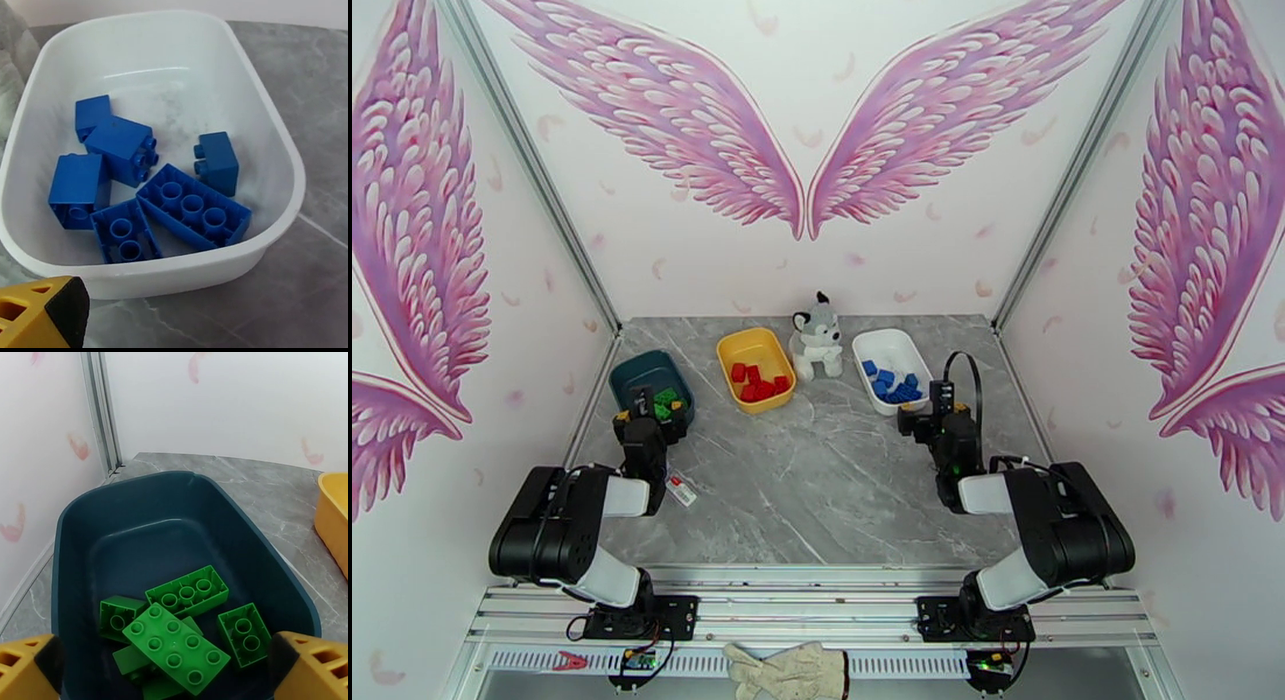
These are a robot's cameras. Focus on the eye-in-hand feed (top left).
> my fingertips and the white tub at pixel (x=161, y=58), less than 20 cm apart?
nope
